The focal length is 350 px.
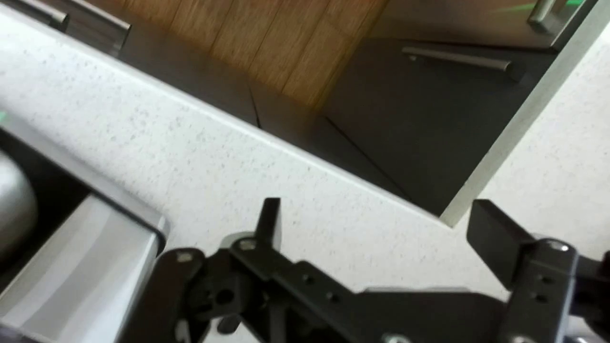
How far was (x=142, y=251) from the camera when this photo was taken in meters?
0.313

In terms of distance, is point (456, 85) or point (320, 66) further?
point (320, 66)

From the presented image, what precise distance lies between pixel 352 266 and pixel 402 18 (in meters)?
0.768

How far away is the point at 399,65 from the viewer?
33.00 inches

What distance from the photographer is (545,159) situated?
0.451 metres

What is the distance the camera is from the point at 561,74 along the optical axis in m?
0.425

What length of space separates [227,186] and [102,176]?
0.388 feet

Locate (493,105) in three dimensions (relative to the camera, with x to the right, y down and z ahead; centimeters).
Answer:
(26.5, -9.7, 50.0)

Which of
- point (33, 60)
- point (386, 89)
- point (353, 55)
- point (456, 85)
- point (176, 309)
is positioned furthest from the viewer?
point (353, 55)

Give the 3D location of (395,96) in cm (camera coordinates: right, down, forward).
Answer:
(19.8, -17.1, 78.4)

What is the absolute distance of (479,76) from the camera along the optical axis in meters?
0.557

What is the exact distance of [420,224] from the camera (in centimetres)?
45.0

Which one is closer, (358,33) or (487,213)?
(487,213)

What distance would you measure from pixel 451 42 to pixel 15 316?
73.2cm

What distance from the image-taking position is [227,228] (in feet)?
1.302

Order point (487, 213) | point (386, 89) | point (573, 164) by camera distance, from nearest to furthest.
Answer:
point (487, 213) → point (573, 164) → point (386, 89)

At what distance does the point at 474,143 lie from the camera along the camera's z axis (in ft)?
1.644

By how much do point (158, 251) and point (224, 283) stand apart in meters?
0.274

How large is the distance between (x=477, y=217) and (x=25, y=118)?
37.1cm

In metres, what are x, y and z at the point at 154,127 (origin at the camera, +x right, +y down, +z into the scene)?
(-0.148, -0.044, 0.339)

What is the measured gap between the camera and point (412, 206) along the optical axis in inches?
17.90

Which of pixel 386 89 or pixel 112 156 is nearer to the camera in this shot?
pixel 112 156

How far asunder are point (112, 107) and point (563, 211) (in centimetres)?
57.8
